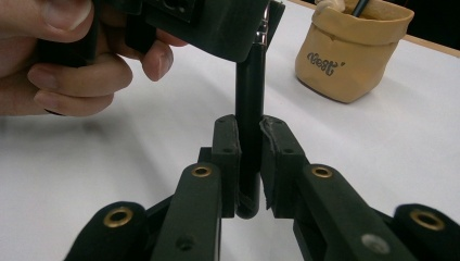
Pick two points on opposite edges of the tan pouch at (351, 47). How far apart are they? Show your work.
Physical span ~ 7.3 cm
Edge pixels: (308, 32), (388, 60)
Span in pixels = sqrt((388 - 308)**2 + (60 - 32)**2) = 85 px
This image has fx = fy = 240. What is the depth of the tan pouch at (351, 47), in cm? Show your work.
Depth = focal length * physical span / span in pixels = 240 * 7.3 / 85 = 20.6 cm
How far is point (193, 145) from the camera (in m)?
0.181
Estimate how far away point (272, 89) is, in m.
0.242
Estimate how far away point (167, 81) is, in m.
0.246
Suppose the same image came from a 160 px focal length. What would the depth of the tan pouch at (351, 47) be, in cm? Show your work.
Depth = focal length * physical span / span in pixels = 160 * 7.3 / 85 = 13.7 cm
